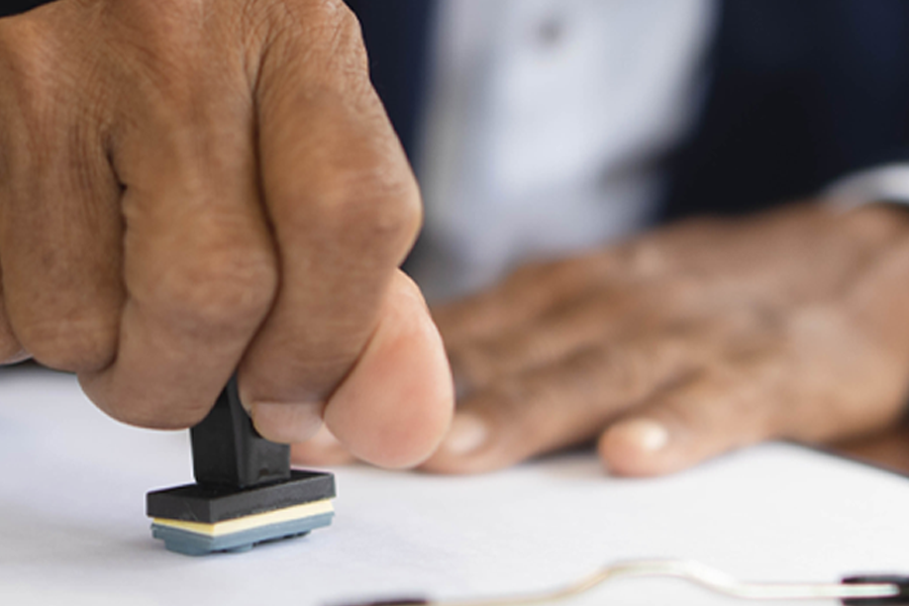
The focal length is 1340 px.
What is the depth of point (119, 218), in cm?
23.8
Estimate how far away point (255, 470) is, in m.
0.260
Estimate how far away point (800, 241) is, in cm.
54.9
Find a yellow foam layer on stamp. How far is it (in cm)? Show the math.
Location: (251, 519)
Opposite edges: (152, 521), (331, 508)
Size in the image = √((331 − 152)² + (521 − 508)²) = 179 px
Actual size ≈ 3.5 cm
Distance from the camera = focal length × actual size ÷ size in the image = 1340 × 3.5 ÷ 179 = 26.2 cm
